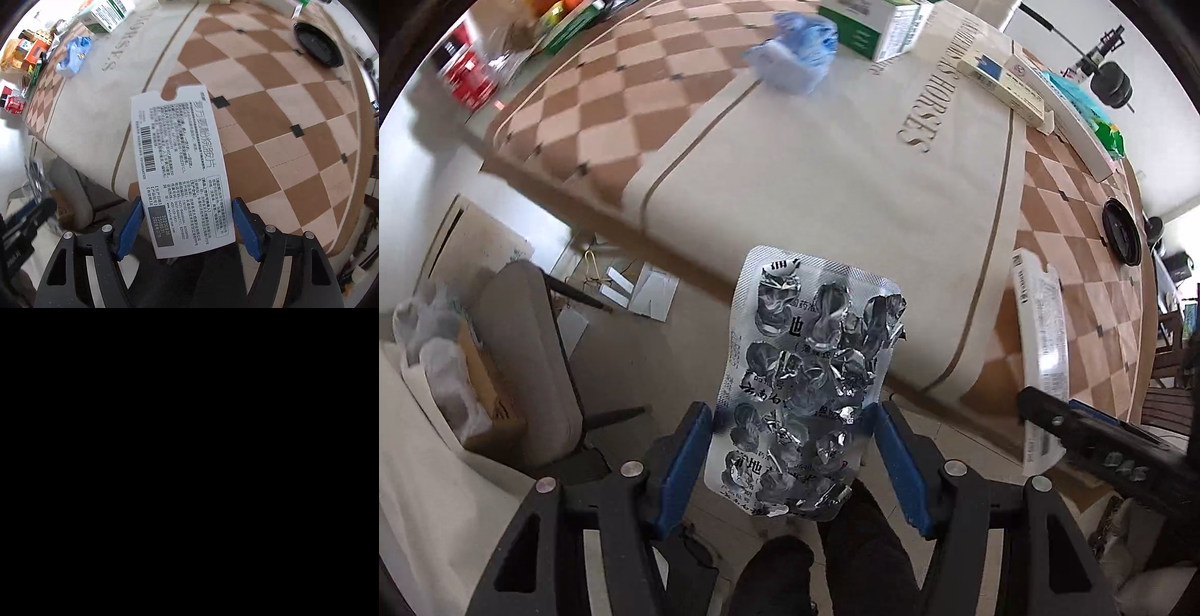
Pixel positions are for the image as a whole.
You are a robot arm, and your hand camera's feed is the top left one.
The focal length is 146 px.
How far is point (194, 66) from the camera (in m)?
0.16
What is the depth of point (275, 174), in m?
0.12
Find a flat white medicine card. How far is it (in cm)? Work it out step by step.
Location: (182, 170)
Edge pixels: (138, 179), (224, 163)
Size in the image = √((224 - 138)² + (179 - 163)²) = 87 px
Real size ≈ 7.0 cm
Depth = focal length · real size / size in the image = 146 · 7.0 / 87 = 11.7 cm
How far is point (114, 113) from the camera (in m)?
0.18
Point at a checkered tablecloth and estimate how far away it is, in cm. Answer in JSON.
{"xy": [272, 113], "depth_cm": 13.1}
